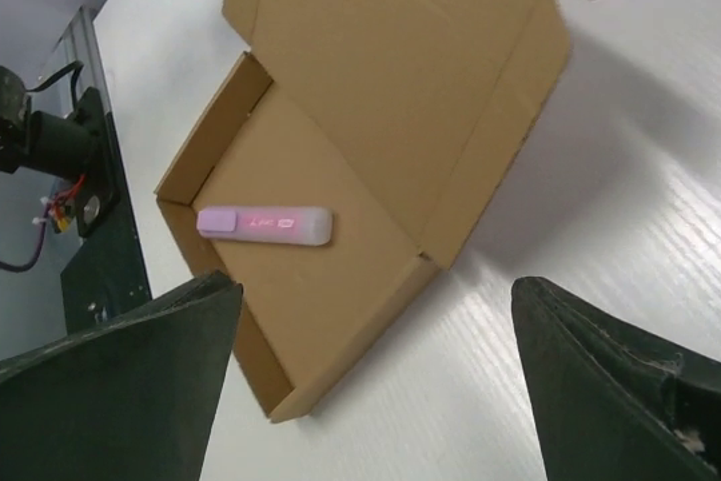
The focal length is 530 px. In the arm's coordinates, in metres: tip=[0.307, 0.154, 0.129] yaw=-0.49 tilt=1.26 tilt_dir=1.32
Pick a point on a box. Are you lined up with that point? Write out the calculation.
Box: pixel (359, 102)
Where the gripper would land if lowered straight down: (534, 325)
Offset right in the picture ≈ -0.062 m
Offset up in the picture ≈ 0.111 m
Picture right, in the arm's axes = (cos(yaw), sin(yaw)) = (cos(-0.49), sin(-0.49)) = (0.882, -0.471)
Picture up, in the arm's axes = (-sin(yaw), cos(yaw)) = (0.471, 0.882)
Move = offset right · picture right + offset up · picture up = -0.062 · (0.882, -0.471) + 0.111 · (0.471, 0.882) = (-0.002, 0.127) m
Goal = tip + move = (0.307, 0.154) + (-0.002, 0.127) = (0.305, 0.281) m
Distance to move = √((-0.002)² + 0.127²) = 0.127 m
Lined up (within 0.02 m)? 0.127 ≥ 0.02, so no
